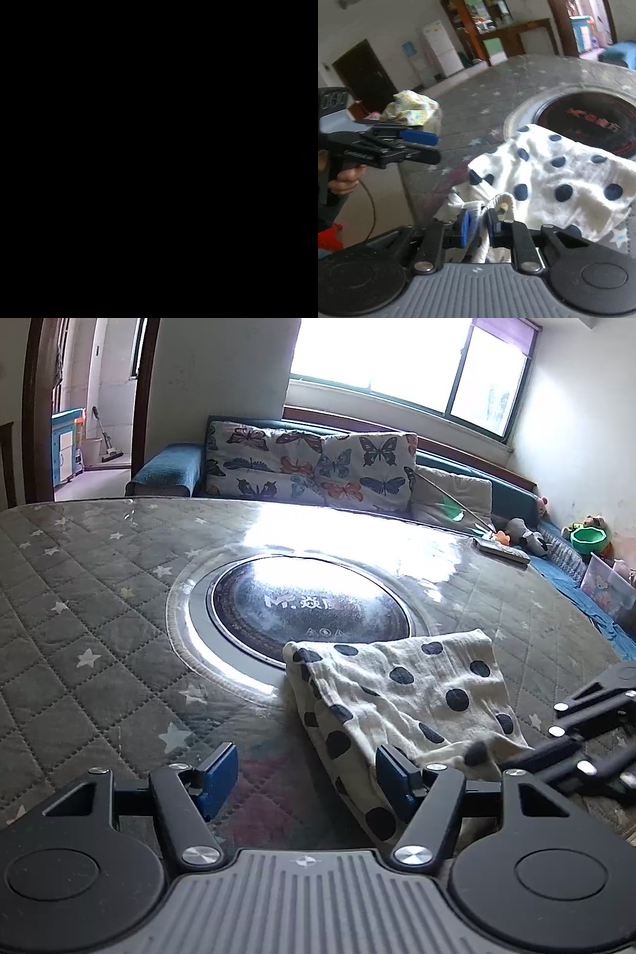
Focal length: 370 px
What's the depth to the surface at column 415, row 571? Round it. -> 55 cm.
What distance is there between the spotted garment seen at column 404, row 694 and the quilted counter seen at column 36, row 622? Round it. -> 36 cm.
Can you tell how far the round dark hob seen at column 306, row 612 is from the camera? Round it. -> 40 cm.
Estimate how far the surface at column 503, row 706 lies from the surface at column 363, row 444 in the physical scene. Round it. -> 186 cm.
What's the depth of the surface at column 503, row 706 in this frame? Round it. -> 29 cm.
How far back from the lens is the surface at column 158, row 801? Round it. -> 8 cm.
